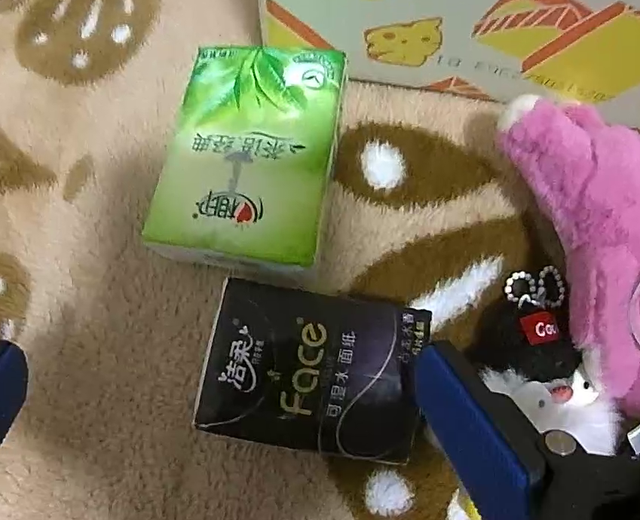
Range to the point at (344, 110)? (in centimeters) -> 17.2cm
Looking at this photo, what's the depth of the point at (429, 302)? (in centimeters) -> 15.7cm
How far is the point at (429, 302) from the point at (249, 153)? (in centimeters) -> 7.8cm
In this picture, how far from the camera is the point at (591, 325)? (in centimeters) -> 11.9cm
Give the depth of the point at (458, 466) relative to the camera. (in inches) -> 3.6in
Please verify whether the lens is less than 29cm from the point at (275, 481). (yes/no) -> Yes
